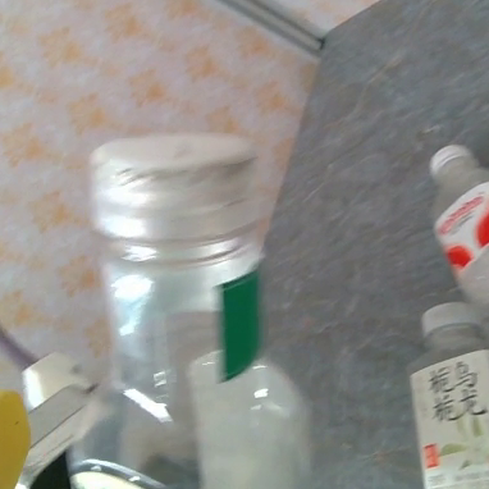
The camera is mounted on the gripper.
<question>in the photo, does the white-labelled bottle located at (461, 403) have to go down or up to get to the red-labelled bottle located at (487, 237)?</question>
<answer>up</answer>
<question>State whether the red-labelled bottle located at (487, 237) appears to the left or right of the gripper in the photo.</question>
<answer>right</answer>
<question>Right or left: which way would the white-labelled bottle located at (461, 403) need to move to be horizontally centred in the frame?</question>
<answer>left</answer>
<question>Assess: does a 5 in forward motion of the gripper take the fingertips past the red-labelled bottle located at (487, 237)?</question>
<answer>No.</answer>
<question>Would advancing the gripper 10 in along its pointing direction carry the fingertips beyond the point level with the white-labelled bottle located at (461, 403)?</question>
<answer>Yes.</answer>
